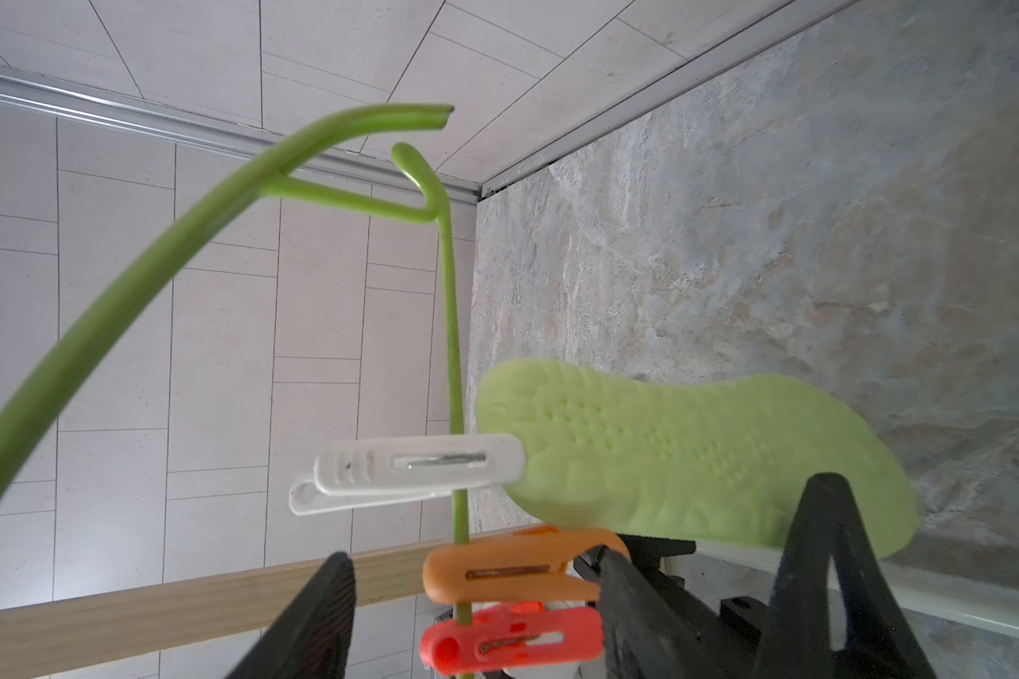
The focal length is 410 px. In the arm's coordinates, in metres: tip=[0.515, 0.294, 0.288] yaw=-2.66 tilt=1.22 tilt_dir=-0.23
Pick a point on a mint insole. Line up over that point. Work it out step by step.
Mint insole: at (684, 462)
Spot straight below the gripper: (939, 496)
Error right in the image: about -0.005 m
Error up in the image: about 0.020 m
Image right, in the arm's axes = (cos(yaw), sin(yaw)) = (cos(-2.66), sin(-2.66)) = (-0.886, -0.463)
Image up, in the arm's axes = (-sin(yaw), cos(yaw)) = (0.463, -0.886)
Move = error right * image right + error up * image up = -0.005 * (-0.886, -0.463) + 0.020 * (0.463, -0.886) = (0.014, -0.015) m
Goal = tip + move = (0.515, 0.294) + (0.014, -0.015) = (0.529, 0.279) m
Length of the move = sqrt(0.014^2 + (-0.015)^2) = 0.021 m
Already lined up (within 0.02 m)? 0.021 >= 0.02, so no
